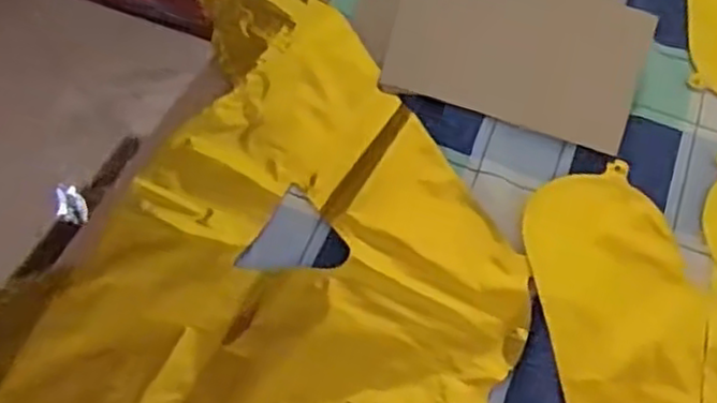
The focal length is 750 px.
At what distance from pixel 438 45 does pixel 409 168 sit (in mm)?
129

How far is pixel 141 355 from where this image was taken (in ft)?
1.55

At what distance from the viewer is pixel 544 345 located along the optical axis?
463 mm

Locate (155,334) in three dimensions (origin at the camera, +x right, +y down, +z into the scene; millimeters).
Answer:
(-121, 80, 477)

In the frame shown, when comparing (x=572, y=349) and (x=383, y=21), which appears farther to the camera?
(x=383, y=21)

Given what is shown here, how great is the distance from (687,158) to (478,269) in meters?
0.19

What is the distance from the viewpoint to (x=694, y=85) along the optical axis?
1.875 feet

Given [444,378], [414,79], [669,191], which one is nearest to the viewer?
[444,378]

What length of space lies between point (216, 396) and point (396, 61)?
0.927 feet

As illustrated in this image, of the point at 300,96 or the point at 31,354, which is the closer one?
the point at 31,354

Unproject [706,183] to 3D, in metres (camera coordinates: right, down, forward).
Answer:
(0.255, -0.012, 0.522)

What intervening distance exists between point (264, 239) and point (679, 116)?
0.33 metres

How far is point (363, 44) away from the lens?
597 millimetres

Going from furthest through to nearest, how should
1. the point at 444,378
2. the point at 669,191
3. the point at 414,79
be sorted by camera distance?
the point at 414,79
the point at 669,191
the point at 444,378

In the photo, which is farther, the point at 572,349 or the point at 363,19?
the point at 363,19

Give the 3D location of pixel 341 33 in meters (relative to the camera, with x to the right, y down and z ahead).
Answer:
(-0.013, -0.136, 0.599)

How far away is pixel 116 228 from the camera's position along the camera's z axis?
494 mm

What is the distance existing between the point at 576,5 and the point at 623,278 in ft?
0.84

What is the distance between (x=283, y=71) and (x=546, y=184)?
0.22 m

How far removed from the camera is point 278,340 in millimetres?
478

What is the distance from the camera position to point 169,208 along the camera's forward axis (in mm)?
511

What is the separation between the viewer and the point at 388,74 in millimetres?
586

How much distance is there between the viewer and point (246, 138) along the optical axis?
1.783 feet
